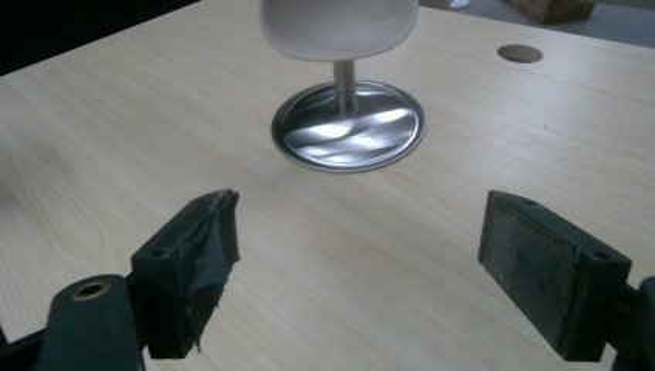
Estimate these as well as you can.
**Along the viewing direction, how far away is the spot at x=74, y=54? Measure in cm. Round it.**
Around 50 cm.

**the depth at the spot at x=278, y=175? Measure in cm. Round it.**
I'd say 29 cm.

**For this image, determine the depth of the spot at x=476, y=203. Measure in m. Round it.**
I'd say 0.25 m.

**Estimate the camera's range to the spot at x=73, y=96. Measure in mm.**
Around 411 mm.

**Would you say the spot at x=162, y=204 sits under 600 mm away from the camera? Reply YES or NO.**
YES

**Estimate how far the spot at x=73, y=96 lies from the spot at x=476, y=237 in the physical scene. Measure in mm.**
I'd say 476 mm.

